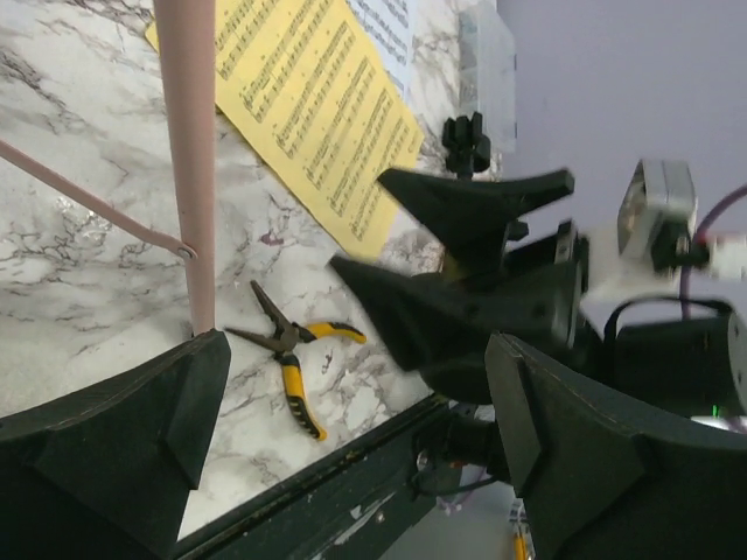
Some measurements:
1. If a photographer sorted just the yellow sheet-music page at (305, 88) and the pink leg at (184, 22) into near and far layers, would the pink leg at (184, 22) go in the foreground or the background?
the foreground
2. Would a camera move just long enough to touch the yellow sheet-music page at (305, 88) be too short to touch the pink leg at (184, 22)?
no
